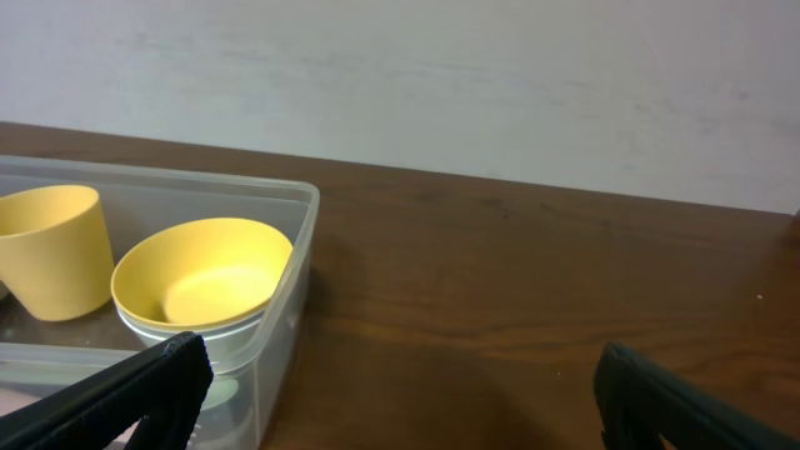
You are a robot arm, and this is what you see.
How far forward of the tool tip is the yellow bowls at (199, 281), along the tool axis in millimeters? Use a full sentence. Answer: The remaining forward travel before the fingers are even with the yellow bowls is 209mm.
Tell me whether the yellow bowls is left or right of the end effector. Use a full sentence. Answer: With the gripper as reference, the yellow bowls sit to the left.
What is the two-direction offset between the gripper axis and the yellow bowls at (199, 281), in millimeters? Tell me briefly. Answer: You'd move 163mm left and 110mm down.
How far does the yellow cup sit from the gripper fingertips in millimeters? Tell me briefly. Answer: Distance from the fingertips to the yellow cup: 295mm.
